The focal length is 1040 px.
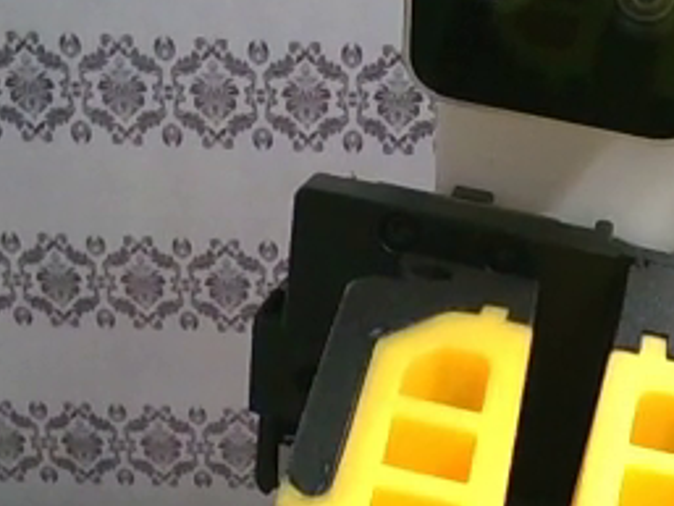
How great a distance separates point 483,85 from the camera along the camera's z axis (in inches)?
5.81

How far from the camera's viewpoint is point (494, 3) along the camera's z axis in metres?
0.138

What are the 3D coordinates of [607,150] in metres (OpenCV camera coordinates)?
(0.043, -0.016, 0.162)

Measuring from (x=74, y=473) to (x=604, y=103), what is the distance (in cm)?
74.0

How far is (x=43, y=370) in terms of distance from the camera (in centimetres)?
79.1

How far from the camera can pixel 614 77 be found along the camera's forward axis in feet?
0.461

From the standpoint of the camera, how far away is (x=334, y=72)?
690 mm

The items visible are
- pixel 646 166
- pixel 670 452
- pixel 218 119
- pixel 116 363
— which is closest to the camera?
pixel 670 452

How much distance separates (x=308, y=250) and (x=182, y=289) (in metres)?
0.600

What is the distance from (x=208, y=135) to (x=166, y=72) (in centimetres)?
4.6

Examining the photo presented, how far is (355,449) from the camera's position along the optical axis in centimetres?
12.1

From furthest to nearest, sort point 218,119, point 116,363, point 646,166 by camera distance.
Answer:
point 116,363, point 218,119, point 646,166

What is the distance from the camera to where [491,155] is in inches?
6.59

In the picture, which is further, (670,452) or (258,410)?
(258,410)

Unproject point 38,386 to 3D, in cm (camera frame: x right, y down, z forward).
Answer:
(-22.0, 10.1, 79.5)

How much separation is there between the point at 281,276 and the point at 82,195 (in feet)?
0.471

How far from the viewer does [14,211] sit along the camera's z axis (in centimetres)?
75.0

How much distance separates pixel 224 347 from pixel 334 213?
2.020 ft

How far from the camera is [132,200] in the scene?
2.416 feet

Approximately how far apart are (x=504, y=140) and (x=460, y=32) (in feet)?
0.089

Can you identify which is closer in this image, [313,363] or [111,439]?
[313,363]

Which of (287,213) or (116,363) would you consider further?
(116,363)

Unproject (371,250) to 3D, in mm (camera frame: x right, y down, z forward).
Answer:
(5, 0, 160)
